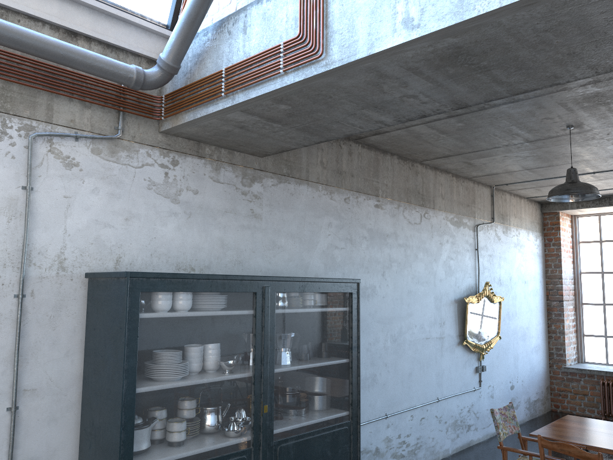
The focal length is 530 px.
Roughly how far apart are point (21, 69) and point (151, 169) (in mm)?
1103

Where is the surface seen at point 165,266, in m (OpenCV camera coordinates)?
(-1.11, 0.29, 4.18)

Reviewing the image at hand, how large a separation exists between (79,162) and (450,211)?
5.32 m

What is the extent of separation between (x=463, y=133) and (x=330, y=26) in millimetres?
3175

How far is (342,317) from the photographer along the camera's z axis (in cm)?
483

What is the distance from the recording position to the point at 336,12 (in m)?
2.99

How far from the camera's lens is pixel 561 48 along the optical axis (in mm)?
2696

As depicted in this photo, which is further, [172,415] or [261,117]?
[261,117]

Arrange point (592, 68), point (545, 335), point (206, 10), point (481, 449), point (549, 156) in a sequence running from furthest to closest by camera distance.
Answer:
point (545, 335) → point (481, 449) → point (549, 156) → point (206, 10) → point (592, 68)

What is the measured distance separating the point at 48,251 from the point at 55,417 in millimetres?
1096

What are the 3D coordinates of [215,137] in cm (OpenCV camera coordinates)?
(-74, -76, 435)

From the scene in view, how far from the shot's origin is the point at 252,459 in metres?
3.94

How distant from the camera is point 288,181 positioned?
524cm

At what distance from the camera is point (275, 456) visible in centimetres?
411

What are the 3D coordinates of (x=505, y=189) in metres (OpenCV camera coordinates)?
(3.36, -0.68, 8.95)

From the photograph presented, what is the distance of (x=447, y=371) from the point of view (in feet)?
23.7

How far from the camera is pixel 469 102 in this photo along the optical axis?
349cm

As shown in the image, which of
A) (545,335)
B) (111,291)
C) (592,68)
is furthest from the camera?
(545,335)

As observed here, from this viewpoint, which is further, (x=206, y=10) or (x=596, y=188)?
(x=596, y=188)

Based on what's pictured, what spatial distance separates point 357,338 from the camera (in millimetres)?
4919

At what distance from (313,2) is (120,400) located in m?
2.63

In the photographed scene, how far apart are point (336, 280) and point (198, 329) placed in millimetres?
1485

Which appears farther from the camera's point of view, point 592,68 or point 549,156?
point 549,156
